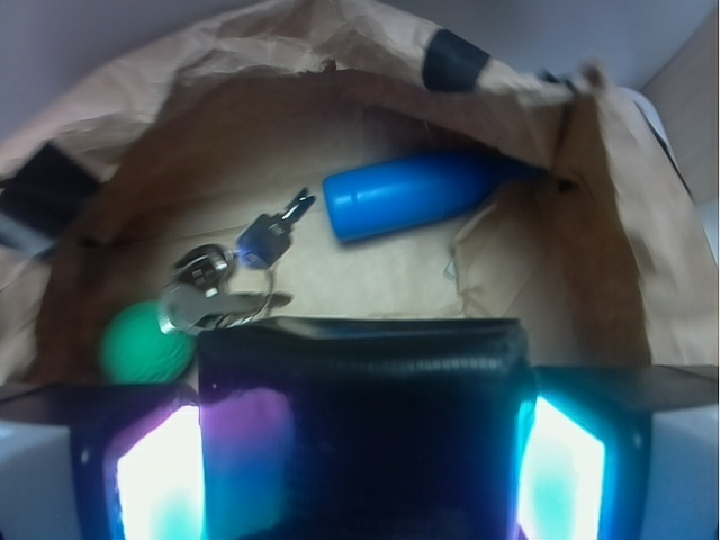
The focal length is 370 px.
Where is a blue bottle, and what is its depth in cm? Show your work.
Pixel: (425, 188)
Opposite edges: (427, 153), (443, 219)
Size in the image = sqrt((443 - 427)^2 + (219 - 153)^2) = 68 px
Real size ≈ 3.5 cm
Distance = focal length * real size / size in the image = 370 * 3.5 / 68 = 19.0 cm
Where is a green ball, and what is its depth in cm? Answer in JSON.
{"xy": [138, 353], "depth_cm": 16.5}
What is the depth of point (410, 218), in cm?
19.0
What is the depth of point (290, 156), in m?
0.201
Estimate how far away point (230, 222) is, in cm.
20.9
